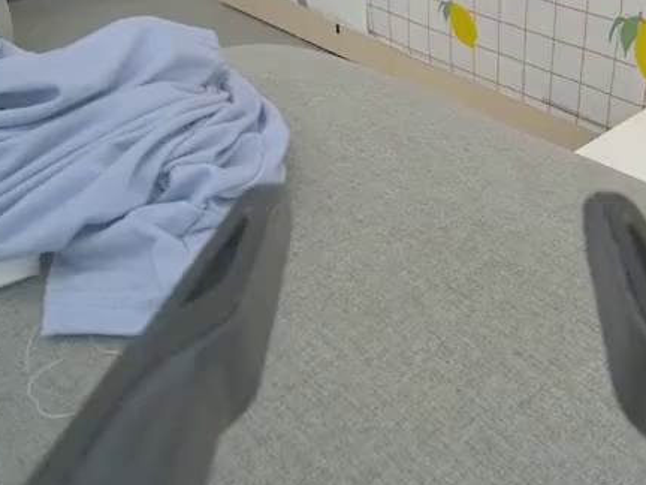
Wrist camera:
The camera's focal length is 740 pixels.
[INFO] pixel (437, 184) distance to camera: 38cm
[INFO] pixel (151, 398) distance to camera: 8cm
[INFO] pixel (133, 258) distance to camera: 31cm
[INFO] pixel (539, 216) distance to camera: 35cm
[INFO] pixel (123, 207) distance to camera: 31cm
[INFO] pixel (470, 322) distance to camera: 30cm
